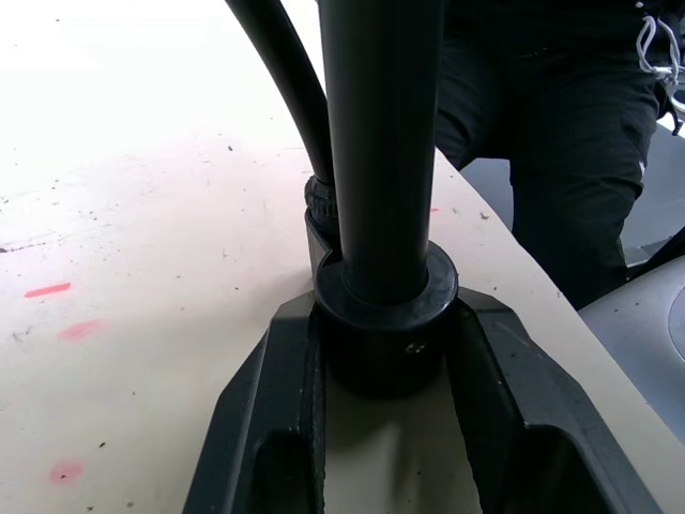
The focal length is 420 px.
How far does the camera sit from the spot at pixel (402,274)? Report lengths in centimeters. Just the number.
7.4

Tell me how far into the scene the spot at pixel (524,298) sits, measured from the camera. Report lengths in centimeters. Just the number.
11.7

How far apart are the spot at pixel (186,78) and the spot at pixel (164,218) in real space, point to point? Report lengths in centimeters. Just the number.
10.7

